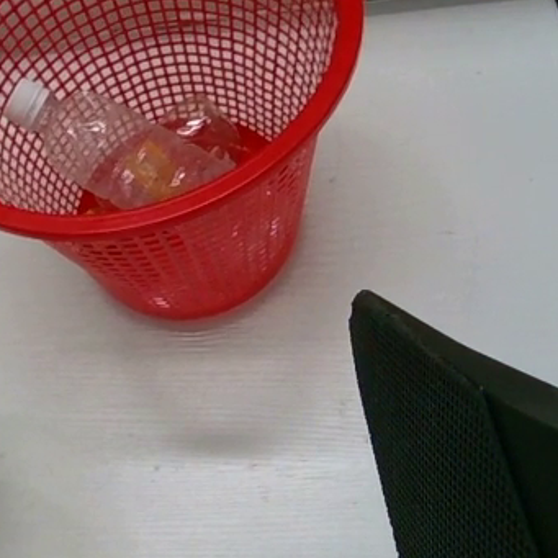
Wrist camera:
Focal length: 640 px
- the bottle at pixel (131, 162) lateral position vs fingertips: left: 32 millimeters
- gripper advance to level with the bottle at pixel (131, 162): 232 millimeters
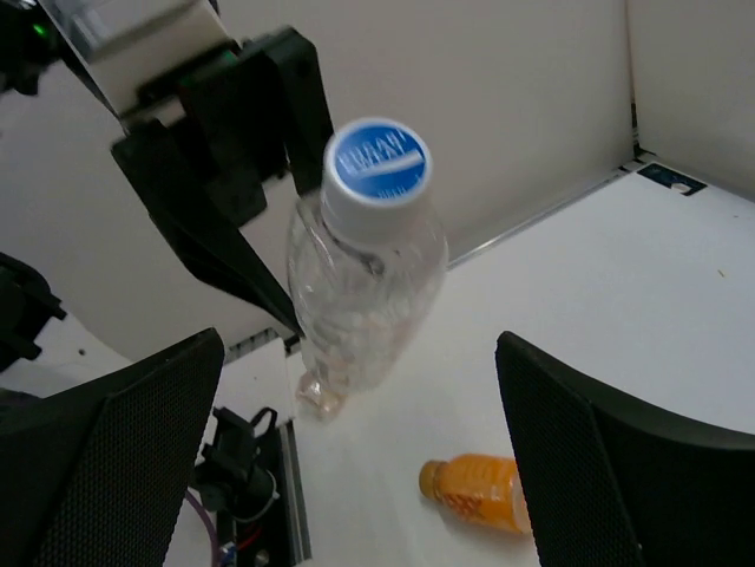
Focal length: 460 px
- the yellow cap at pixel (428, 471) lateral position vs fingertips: right: 59 millimeters
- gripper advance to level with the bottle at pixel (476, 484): 48 millimeters
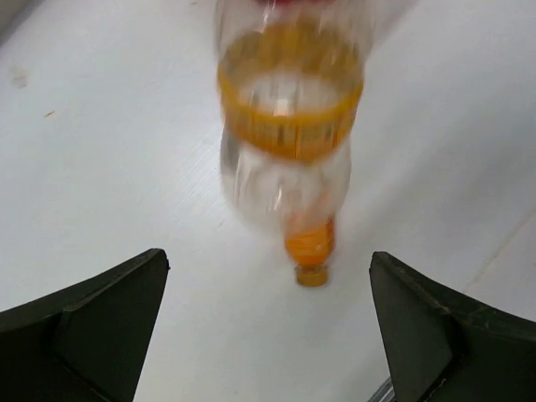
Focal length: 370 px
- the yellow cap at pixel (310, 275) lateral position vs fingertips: right: 41 millimeters
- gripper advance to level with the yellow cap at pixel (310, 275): 145 millimeters
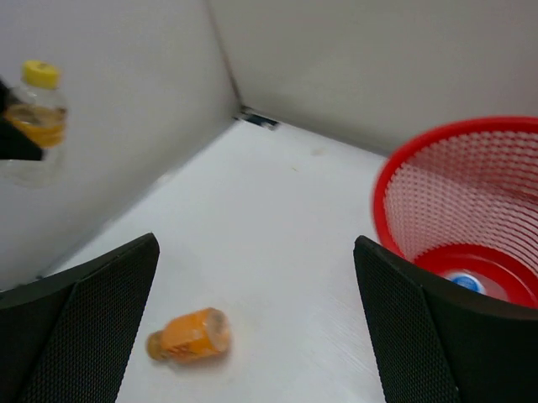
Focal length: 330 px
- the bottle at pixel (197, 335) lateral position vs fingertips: left: 90 millimeters
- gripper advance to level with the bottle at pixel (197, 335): 61 millimeters
